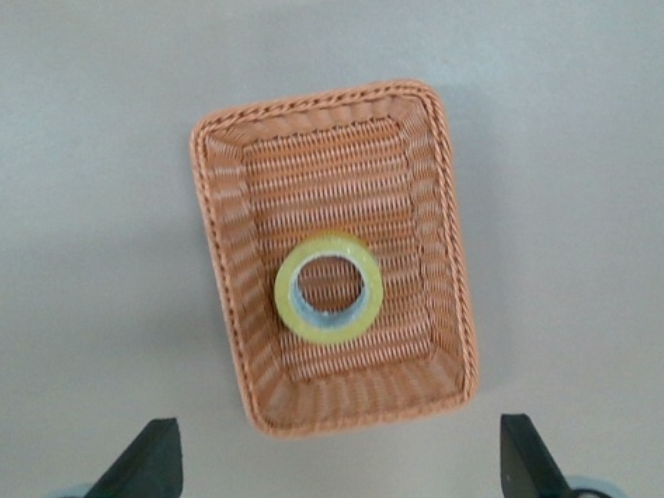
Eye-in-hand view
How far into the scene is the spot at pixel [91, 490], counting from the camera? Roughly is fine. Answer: 122 mm.
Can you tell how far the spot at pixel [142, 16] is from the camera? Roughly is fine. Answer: 552 mm.
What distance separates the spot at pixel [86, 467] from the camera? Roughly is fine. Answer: 664 mm.
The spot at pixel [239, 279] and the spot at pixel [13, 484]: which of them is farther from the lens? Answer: The spot at pixel [13, 484].
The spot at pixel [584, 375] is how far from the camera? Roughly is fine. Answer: 604 mm.
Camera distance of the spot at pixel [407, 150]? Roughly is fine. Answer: 553 mm.
